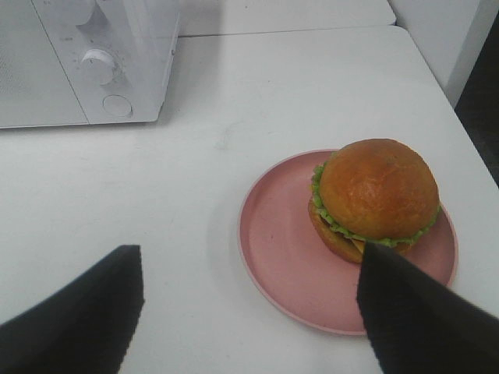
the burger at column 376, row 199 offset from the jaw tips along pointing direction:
18.7 cm.
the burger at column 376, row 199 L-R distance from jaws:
Right 10.8 cm.
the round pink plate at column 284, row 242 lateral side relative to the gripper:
Right.
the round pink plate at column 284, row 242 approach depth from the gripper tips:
25.1 cm.
